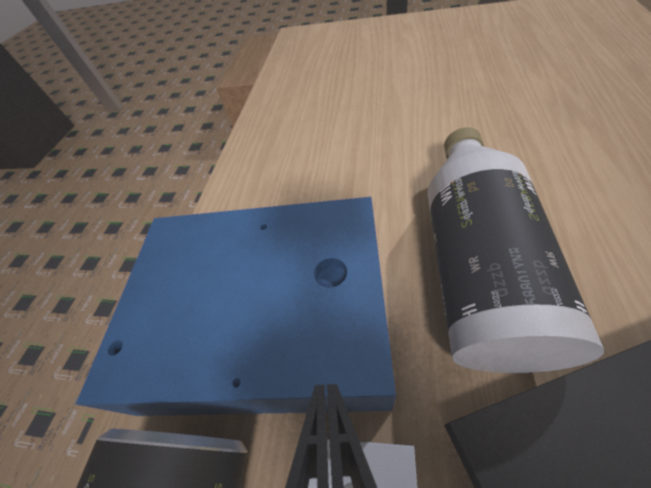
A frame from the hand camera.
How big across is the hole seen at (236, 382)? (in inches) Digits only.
0.2
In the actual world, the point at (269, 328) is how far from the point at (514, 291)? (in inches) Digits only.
5.1
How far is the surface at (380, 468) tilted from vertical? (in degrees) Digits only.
90
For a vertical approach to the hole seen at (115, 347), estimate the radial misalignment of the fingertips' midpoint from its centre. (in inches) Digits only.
5.4
